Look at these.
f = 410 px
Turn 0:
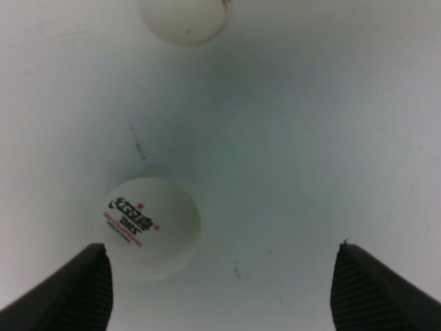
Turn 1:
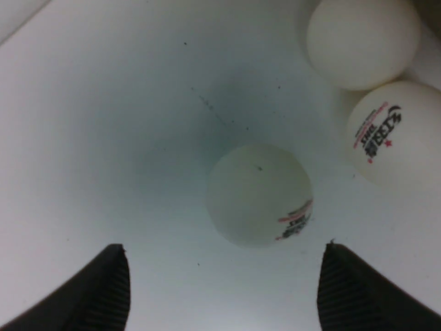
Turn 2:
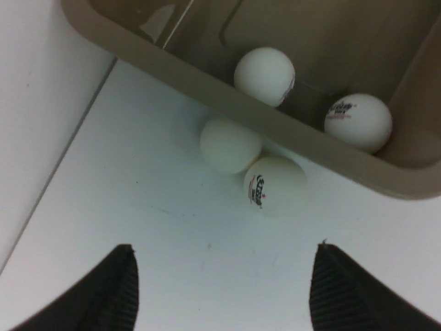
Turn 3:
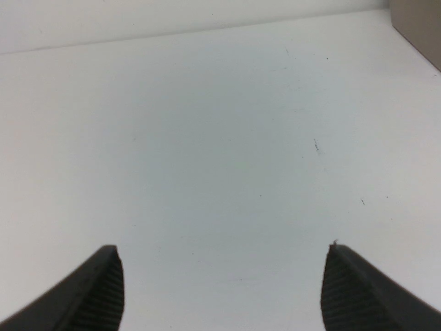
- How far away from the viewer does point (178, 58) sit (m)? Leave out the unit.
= 0.545
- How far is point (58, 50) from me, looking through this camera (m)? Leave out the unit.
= 0.601
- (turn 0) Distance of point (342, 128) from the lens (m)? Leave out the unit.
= 0.214
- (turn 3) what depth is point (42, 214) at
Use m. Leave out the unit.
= 0.348
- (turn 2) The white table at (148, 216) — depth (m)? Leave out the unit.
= 0.281
